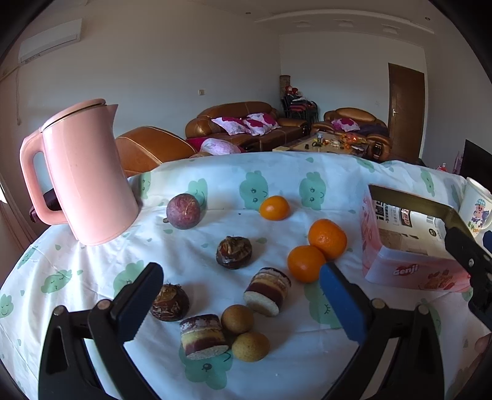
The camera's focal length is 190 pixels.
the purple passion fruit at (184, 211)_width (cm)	5
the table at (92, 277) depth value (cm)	18
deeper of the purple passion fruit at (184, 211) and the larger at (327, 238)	purple passion fruit
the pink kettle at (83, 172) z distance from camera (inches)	7
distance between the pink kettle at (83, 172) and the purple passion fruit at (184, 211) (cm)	16
